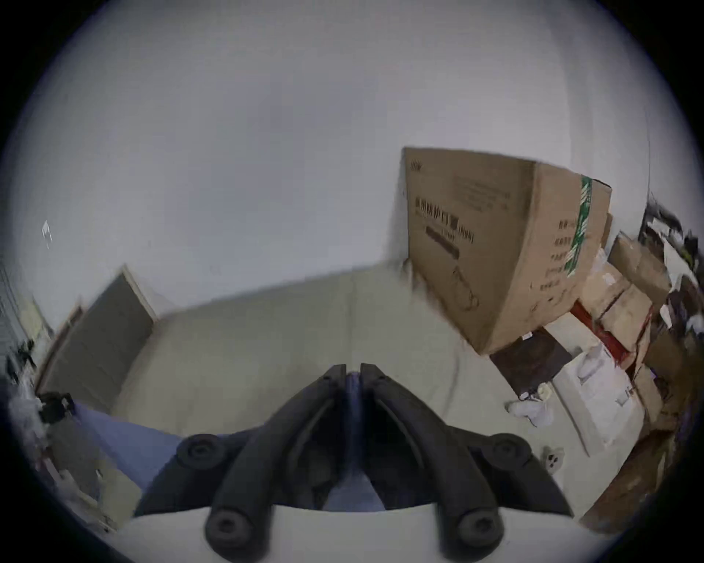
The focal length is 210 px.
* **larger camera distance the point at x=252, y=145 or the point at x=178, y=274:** the point at x=178, y=274
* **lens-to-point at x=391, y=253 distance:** 97 centimetres
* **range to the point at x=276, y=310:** 80 centimetres
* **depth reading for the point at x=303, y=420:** 6 centimetres
